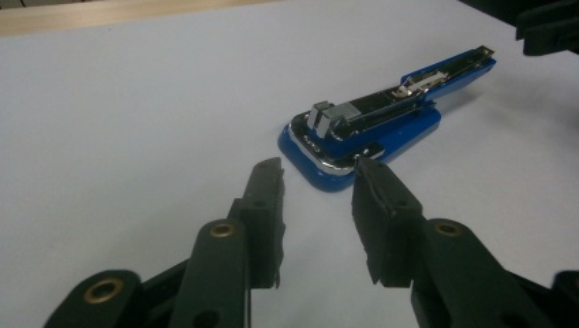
Query: How far is the point at (305, 228) from where the picture was taken?
A) 5.8 centimeters
B) 3.5 centimeters
C) 16.3 centimeters
D) 9.7 centimeters
Result: C) 16.3 centimeters
Query: what depth is the point at (400, 290) at
A) 14.9 centimeters
B) 142.5 centimeters
C) 31.6 centimeters
D) 67.1 centimeters
Result: A) 14.9 centimeters
Query: Depth ordering question: the point at (258, 151) in front of the point at (241, 21) relative to the camera?
A) No
B) Yes
Result: B) Yes
Query: What's the depth of the point at (433, 125) in this frame?
A) 23.1 centimeters
B) 3.7 centimeters
C) 6.9 centimeters
D) 12.6 centimeters
Result: A) 23.1 centimeters
